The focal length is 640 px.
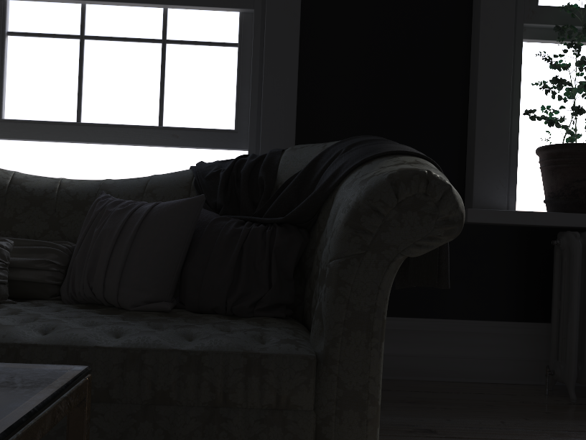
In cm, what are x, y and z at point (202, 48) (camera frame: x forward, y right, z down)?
(337, -48, -90)

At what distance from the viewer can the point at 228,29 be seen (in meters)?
3.38

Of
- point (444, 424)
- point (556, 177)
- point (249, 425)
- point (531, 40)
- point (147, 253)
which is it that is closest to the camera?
point (249, 425)

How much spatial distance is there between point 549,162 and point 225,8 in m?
1.83

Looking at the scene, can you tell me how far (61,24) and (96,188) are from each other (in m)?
1.11

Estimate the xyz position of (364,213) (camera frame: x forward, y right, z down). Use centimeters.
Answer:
(175, 20, -2)

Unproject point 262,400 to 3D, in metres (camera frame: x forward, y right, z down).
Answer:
(1.73, -0.08, 0.49)

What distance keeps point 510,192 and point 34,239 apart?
2.35 metres

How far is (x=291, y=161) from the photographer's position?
2.57m

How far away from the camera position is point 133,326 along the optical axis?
1.89m

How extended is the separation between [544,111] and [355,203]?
209cm

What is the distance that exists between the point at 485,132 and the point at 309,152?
1233 mm

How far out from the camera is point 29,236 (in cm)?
264

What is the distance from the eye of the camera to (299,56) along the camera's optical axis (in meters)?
3.43

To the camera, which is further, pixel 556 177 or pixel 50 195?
pixel 556 177

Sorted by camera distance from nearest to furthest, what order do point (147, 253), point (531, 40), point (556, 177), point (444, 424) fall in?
point (147, 253) → point (444, 424) → point (556, 177) → point (531, 40)

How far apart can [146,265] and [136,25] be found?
1.64m

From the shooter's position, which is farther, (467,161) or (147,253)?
(467,161)

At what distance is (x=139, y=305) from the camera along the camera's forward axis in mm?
2227

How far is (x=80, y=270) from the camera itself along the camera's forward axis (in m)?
2.36

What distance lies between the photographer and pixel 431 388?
321 cm

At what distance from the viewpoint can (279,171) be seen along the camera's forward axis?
259 centimetres

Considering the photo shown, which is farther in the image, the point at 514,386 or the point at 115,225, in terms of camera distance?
the point at 514,386
